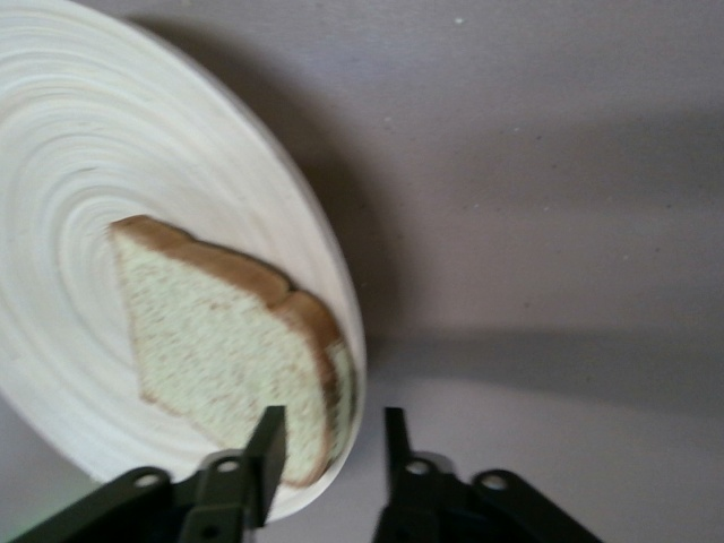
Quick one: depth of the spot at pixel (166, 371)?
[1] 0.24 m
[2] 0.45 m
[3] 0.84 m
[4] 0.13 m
1
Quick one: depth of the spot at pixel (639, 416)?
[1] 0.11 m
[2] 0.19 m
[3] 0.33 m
2
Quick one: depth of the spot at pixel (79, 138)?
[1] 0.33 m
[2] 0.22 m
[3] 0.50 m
2
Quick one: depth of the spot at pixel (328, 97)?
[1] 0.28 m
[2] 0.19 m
2
